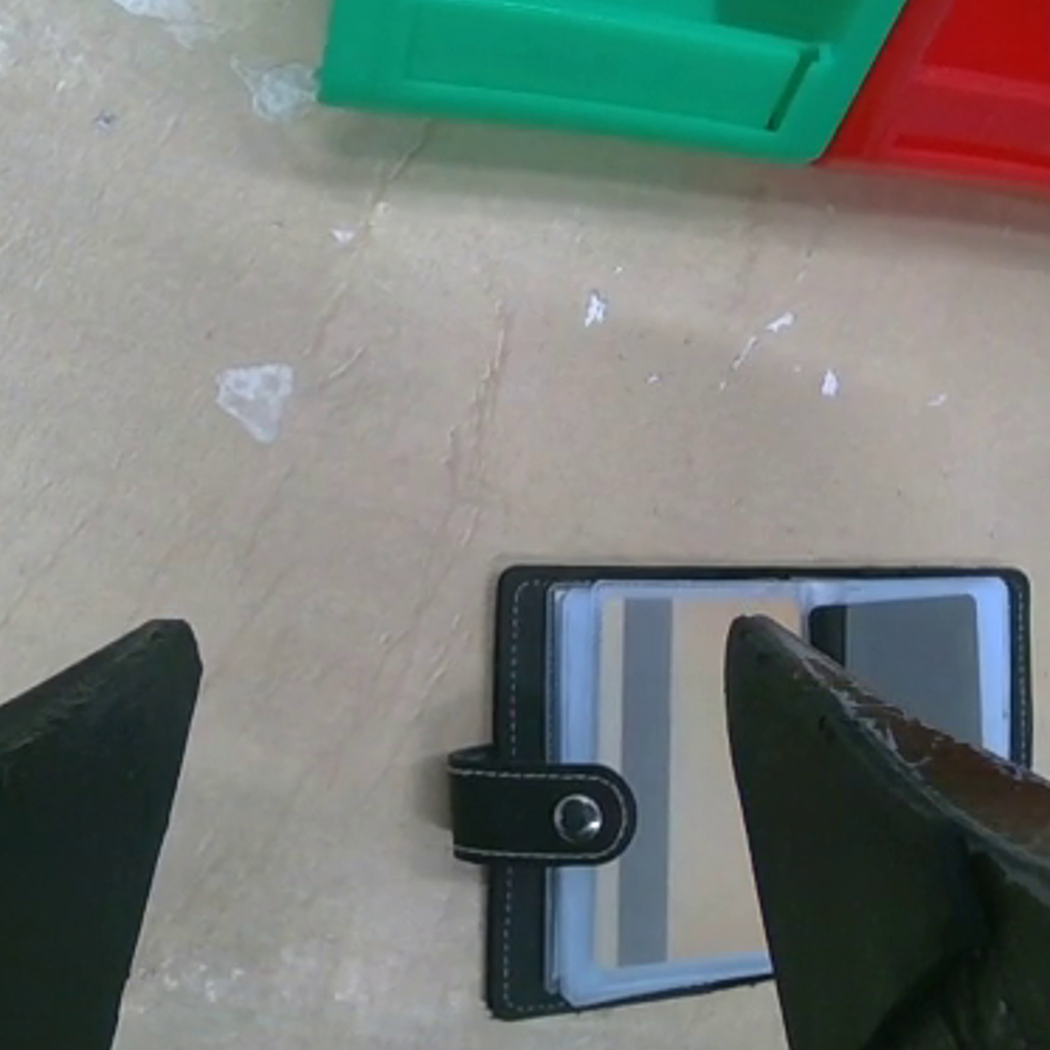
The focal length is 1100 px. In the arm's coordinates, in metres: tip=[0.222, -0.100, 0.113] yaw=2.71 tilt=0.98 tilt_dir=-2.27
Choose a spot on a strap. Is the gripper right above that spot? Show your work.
Strap: pixel (519, 814)
Spot straight below the gripper: (309, 614)
Gap right in the picture ~ 0.040 m
Gap up in the picture ~ -0.041 m
Picture right, in the arm's axes = (cos(yaw), sin(yaw)) = (cos(2.71), sin(2.71)) = (-0.908, 0.418)
Picture up, in the arm's axes = (-sin(yaw), cos(yaw)) = (-0.418, -0.908)
Move = gap right * picture right + gap up * picture up = 0.040 * (-0.908, 0.418) + (-0.041) * (-0.418, -0.908) = (-0.019, 0.054) m
New position = tip + move = (0.222, -0.100) + (-0.019, 0.054) = (0.203, -0.046) m
Length of the move = sqrt((-0.019)**2 + 0.054**2) = 0.057 m
Lined up (within 0.02 m)? 0.057 >= 0.02, so no
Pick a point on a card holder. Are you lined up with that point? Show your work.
Card holder: pixel (601, 916)
Spot straight below the gripper: (309, 614)
Gap right in the picture ~ 0.068 m
Gap up in the picture ~ -0.070 m
Picture right, in the arm's axes = (cos(yaw), sin(yaw)) = (cos(2.71), sin(2.71)) = (-0.908, 0.418)
Picture up, in the arm's axes = (-sin(yaw), cos(yaw)) = (-0.418, -0.908)
Move = gap right * picture right + gap up * picture up = 0.068 * (-0.908, 0.418) + (-0.070) * (-0.418, -0.908) = (-0.032, 0.092) m
New position = tip + move = (0.222, -0.100) + (-0.032, 0.092) = (0.190, -0.008) m
Length of the move = sqrt((-0.032)**2 + 0.092**2) = 0.097 m
Lined up (within 0.02 m)? 0.097 >= 0.02, so no
